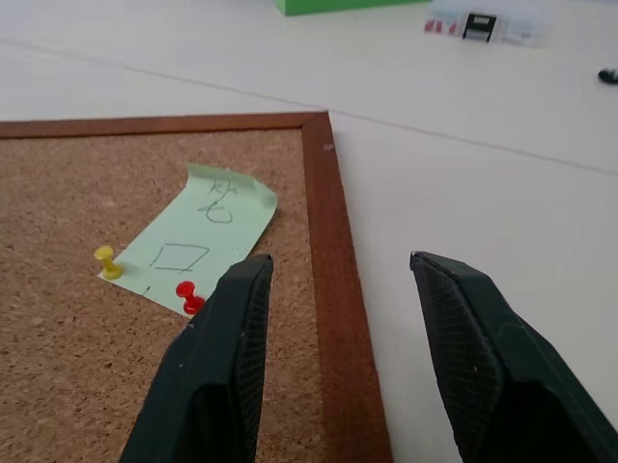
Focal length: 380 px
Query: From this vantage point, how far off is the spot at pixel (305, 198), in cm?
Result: 18.2 centimeters
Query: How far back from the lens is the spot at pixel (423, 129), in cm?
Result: 24.1 centimeters
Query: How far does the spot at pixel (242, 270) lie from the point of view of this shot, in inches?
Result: 3.8 inches
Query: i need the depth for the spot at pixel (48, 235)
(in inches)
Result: 6.4 inches
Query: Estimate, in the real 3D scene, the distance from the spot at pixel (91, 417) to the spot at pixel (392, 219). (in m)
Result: 0.140 meters
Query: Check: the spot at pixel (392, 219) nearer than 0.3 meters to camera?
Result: yes
